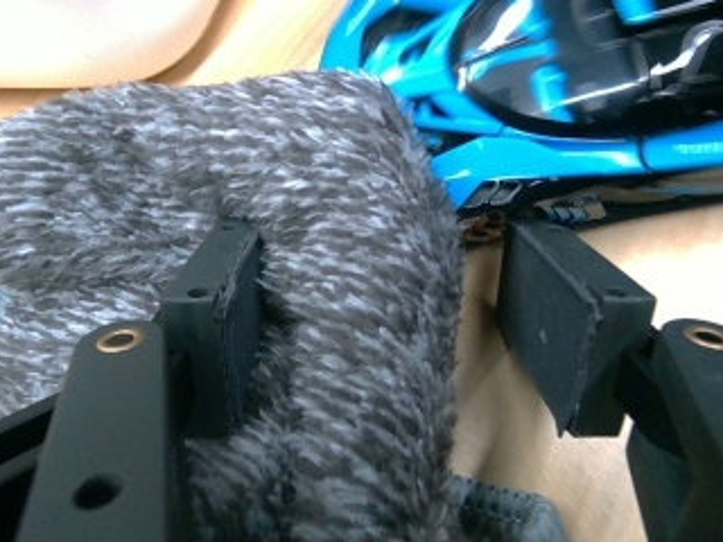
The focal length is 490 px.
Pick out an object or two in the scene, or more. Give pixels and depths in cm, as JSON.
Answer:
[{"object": "car", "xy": [604, 91], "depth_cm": 8.5}]

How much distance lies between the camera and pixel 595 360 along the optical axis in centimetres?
6.9

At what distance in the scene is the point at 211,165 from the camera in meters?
0.088

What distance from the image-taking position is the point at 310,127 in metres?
0.085

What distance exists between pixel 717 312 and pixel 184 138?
4.47 inches

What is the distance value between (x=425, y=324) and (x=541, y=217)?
0.120 feet

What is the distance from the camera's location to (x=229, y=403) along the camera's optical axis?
0.072 meters

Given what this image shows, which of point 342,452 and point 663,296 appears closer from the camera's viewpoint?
point 342,452

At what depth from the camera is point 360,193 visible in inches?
3.17

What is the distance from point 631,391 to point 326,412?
0.042 meters

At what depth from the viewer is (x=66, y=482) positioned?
46 millimetres

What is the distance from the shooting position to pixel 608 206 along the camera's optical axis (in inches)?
3.86

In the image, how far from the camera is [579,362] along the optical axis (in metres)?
0.070

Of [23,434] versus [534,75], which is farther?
[534,75]

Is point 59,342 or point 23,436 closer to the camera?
point 23,436

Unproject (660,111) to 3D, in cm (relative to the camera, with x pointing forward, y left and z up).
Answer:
(8.4, -5.1, 2.7)

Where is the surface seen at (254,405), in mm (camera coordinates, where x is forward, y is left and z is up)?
(77, 17, -21)

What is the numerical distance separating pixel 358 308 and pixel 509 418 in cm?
4.6
